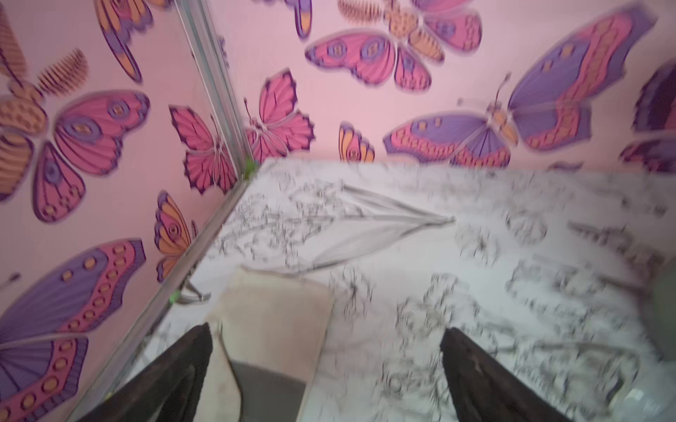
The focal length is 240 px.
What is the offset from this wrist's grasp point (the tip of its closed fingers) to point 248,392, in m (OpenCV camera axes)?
(-0.068, 0.101, 0.111)

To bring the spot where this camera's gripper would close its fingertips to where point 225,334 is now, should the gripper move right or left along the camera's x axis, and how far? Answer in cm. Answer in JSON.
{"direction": "left", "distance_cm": 10.4}

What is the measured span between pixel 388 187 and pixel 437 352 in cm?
23.8

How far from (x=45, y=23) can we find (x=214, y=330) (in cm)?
30.9

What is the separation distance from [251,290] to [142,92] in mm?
274

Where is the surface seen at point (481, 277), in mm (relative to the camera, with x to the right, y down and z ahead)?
(177, 76, 272)

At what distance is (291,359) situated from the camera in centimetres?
22.3

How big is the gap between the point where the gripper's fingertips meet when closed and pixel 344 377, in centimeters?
15.1

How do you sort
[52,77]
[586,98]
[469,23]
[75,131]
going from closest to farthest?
1. [52,77]
2. [75,131]
3. [469,23]
4. [586,98]

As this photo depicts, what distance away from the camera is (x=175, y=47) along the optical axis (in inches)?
13.66

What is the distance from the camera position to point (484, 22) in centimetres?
31.5

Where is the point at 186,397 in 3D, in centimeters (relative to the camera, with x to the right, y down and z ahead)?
(-4.8, 6.1, 8.1)

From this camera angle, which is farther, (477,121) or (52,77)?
(477,121)

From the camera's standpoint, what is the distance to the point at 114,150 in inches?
10.90

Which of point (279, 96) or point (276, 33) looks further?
point (279, 96)

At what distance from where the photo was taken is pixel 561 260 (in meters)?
0.278

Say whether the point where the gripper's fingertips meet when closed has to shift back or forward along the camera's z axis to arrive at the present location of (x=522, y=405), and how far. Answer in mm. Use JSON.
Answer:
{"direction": "back", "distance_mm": 35}

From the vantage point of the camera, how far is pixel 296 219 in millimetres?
360

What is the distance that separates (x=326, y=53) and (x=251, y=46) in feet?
0.408

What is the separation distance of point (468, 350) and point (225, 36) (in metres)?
0.481

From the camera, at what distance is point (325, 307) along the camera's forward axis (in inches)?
10.00

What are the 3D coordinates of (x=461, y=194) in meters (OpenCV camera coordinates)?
(0.211, -0.019, 0.372)

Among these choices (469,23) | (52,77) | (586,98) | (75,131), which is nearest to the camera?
(52,77)

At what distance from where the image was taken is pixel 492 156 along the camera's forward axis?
0.420 metres

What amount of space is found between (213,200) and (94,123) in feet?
0.709

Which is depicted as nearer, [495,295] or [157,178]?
[495,295]

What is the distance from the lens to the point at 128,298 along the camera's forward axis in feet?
1.004
